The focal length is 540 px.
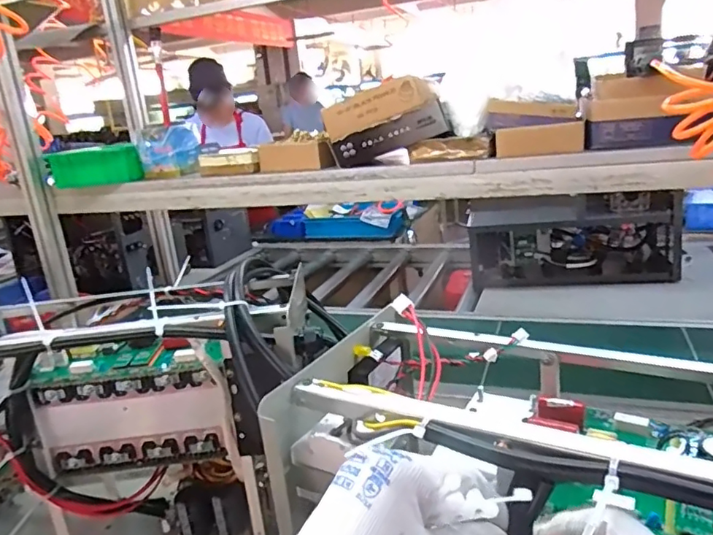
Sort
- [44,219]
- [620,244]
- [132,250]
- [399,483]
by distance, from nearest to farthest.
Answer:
[399,483], [44,219], [620,244], [132,250]

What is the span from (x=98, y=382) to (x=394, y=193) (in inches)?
20.94

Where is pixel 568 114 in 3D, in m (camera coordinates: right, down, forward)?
(0.328, -0.237, 0.821)

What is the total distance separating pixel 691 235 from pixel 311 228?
1.36 m

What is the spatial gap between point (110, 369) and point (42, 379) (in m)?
0.07

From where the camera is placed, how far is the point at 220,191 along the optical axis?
103.9 cm

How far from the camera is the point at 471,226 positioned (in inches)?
58.63

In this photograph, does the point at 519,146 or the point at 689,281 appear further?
the point at 689,281

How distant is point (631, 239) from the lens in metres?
1.44

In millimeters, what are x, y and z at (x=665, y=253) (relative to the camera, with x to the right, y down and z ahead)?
(825, -37, 1419)

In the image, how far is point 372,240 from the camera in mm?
2081

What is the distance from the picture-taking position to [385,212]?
2129 mm

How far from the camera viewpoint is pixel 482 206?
5.006ft

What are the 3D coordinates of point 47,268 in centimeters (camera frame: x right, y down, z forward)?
(-73.2, 0.1, 129.1)

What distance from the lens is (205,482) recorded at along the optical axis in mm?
644

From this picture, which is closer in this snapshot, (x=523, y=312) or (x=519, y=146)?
(x=519, y=146)

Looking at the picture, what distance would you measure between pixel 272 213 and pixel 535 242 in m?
1.45

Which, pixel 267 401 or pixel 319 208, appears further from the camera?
pixel 319 208

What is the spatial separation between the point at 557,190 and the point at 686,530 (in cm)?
60.6

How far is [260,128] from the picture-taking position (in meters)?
2.68

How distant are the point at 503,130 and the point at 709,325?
0.65 m

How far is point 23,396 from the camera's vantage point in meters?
0.57

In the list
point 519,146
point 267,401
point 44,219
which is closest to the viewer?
point 267,401
